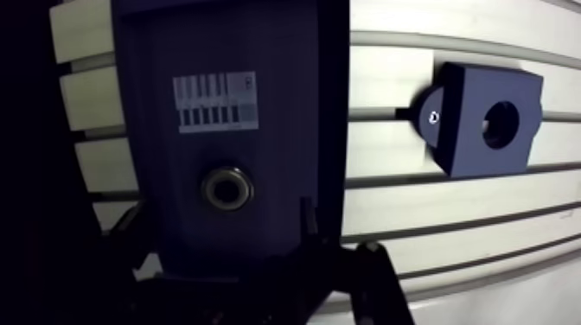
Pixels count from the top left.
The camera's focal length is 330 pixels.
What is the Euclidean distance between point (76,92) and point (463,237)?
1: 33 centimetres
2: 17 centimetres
1

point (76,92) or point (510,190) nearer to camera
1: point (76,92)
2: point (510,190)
1

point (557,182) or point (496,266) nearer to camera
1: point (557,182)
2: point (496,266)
1

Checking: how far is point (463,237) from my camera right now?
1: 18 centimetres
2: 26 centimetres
2

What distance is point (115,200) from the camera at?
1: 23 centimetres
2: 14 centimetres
1

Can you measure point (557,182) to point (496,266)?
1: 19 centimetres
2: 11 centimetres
2

